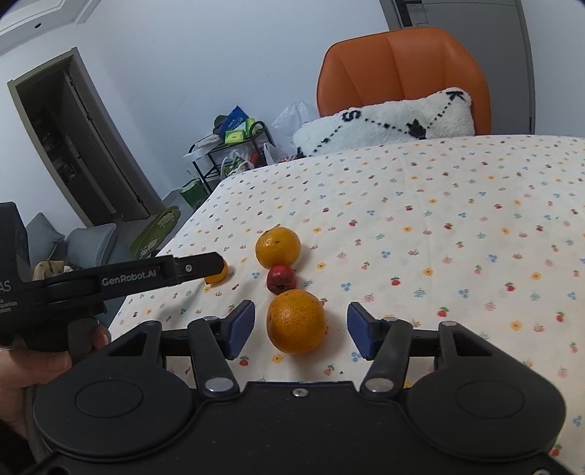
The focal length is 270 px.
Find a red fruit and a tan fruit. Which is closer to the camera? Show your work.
Red fruit: pixel (281, 279), depth ≈ 20.9 cm
Tan fruit: pixel (295, 317), depth ≈ 15.7 cm
Compare the depths: 15.7 < 20.9
Answer: tan fruit
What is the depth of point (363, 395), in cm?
5.4
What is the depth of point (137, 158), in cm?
226.5
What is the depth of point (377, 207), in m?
0.261
